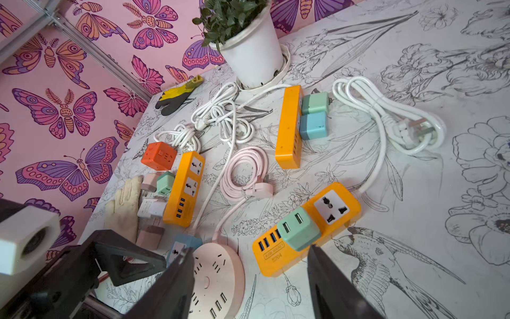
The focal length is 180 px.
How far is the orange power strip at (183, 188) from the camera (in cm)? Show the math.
Actual size ≈ 5.6 cm
Endpoints: (173, 185), (197, 192)
Apparent size = √((197 - 173)² + (192 - 185)²) = 25 px
Depth = focal length × actual size / apparent size = 180 × 5.6 / 25 = 40.3 cm
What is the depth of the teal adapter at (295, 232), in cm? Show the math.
Actual size ≈ 3.9 cm
Endpoints: (284, 240), (312, 220)
Apparent size = √((312 - 284)² + (240 - 220)²) = 34 px
Depth = focal length × actual size / apparent size = 180 × 3.9 / 34 = 20.6 cm
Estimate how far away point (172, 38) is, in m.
0.66
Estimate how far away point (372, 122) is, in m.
0.30
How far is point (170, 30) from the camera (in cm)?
63.5
